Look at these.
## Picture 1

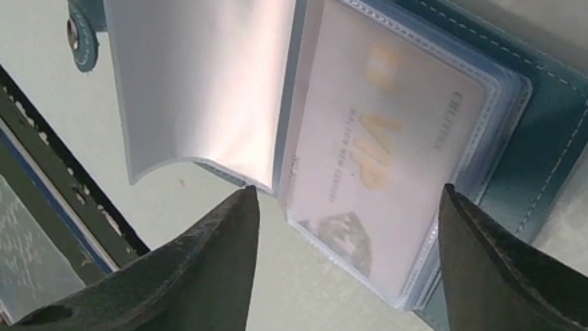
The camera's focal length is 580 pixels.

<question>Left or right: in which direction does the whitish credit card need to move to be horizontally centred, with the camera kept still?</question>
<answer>Left.</answer>
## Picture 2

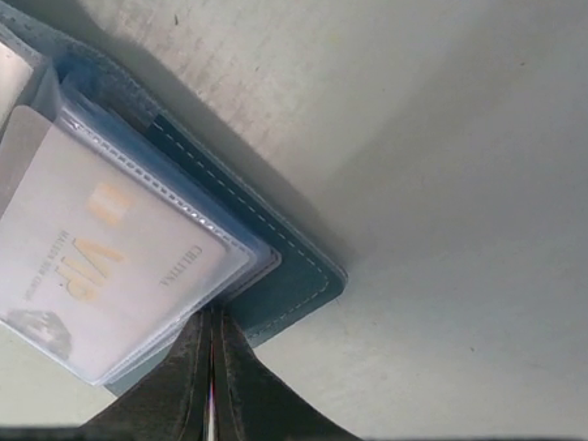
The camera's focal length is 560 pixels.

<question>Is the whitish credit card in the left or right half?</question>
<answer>Left.</answer>
